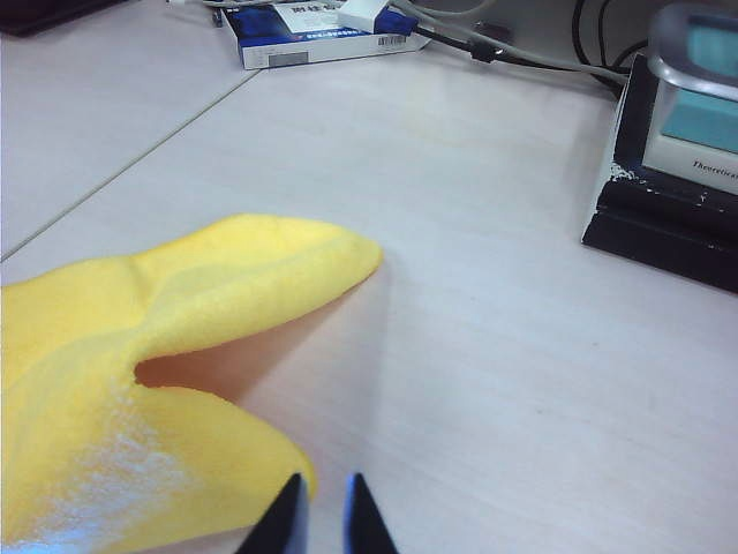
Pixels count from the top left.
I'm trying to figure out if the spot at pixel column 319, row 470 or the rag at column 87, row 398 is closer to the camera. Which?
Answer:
The rag at column 87, row 398.
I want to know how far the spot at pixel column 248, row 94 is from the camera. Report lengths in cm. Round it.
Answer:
Roughly 48 cm.
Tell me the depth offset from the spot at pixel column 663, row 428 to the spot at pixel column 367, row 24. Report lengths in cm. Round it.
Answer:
Roughly 26 cm.
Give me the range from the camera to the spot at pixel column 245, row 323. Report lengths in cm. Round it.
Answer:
Roughly 23 cm.
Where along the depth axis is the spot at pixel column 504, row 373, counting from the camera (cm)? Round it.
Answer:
Roughly 29 cm.
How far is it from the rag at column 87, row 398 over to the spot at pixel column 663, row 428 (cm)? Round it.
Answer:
Roughly 26 cm.
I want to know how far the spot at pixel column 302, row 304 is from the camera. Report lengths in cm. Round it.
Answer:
Roughly 27 cm.
